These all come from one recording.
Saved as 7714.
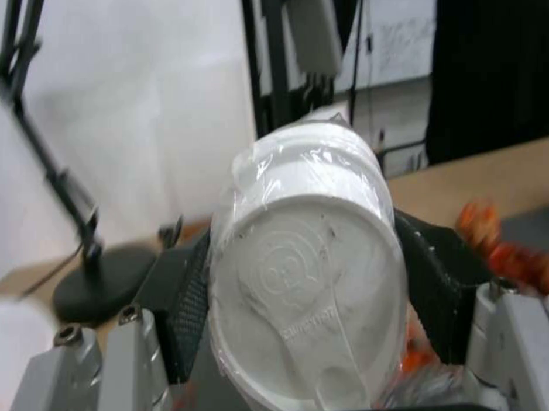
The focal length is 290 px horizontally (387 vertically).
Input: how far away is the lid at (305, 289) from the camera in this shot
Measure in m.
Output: ~0.107 m.
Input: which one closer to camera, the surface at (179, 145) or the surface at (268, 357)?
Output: The surface at (268, 357).
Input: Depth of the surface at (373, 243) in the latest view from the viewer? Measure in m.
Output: ~0.104 m.
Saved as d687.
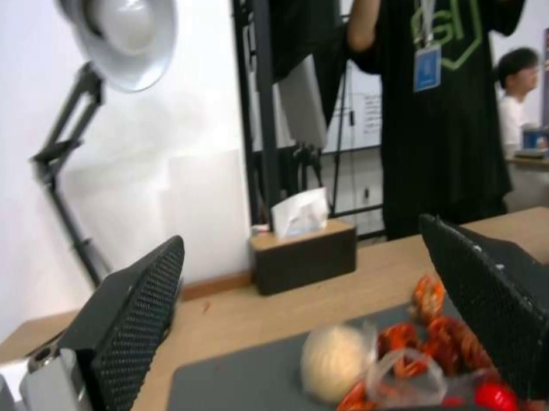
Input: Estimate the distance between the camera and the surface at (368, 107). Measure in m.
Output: ~2.527 m.
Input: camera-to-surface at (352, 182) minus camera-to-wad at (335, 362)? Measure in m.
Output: ~2.278 m.
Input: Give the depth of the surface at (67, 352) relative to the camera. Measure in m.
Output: ~0.066 m.
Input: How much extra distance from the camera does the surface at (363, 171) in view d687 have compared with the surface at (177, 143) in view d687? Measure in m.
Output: ~1.995 m.
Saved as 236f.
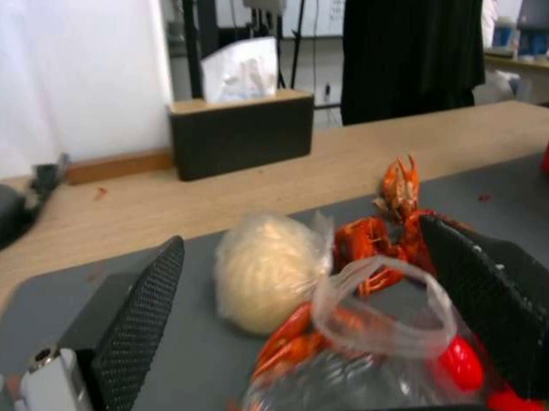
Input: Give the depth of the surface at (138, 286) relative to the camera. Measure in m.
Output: ~0.088 m.
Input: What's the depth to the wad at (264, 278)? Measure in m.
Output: ~0.214 m.
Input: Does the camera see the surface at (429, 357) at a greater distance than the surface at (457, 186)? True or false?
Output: False.
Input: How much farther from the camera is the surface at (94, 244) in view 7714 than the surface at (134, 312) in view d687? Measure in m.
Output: 0.327 m.
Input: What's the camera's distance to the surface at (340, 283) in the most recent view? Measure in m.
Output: ~0.211 m.
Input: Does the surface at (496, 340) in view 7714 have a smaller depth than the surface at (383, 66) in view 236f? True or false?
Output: True.
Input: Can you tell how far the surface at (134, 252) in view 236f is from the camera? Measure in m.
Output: ~0.308 m.
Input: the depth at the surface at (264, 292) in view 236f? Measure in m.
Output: ~0.213 m.
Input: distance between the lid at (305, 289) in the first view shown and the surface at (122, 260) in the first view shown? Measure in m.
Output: ~0.428 m.
